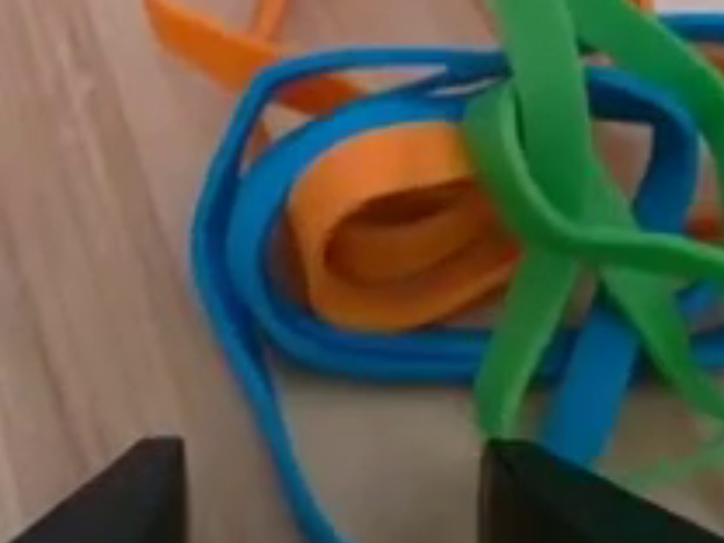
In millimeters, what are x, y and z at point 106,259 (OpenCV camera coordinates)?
(-27, -1, 117)

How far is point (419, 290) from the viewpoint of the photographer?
0.118m

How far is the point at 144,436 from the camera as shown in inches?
4.09

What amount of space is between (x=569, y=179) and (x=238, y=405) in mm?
39

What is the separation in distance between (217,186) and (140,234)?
1.1cm

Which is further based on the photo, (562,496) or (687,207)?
(687,207)

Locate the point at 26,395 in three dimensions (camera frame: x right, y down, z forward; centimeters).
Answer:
(-3.3, 1.2, 10.8)

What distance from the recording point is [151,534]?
8.3 cm

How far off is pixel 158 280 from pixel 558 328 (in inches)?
1.68

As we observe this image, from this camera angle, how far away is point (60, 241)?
0.381ft

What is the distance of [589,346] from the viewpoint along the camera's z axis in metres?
0.120

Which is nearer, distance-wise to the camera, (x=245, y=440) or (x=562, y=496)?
(x=562, y=496)

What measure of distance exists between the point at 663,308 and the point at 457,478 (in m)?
0.027

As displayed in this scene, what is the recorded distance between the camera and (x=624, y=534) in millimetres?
85

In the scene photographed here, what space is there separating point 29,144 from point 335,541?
0.053m

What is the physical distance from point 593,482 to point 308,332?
1.25 inches

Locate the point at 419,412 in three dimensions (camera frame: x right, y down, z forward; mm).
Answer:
(6, 15, 120)

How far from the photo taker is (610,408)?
0.392ft

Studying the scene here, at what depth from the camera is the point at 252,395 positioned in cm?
11.2

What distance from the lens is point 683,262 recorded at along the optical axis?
113 mm

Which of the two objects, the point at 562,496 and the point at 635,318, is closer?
the point at 562,496
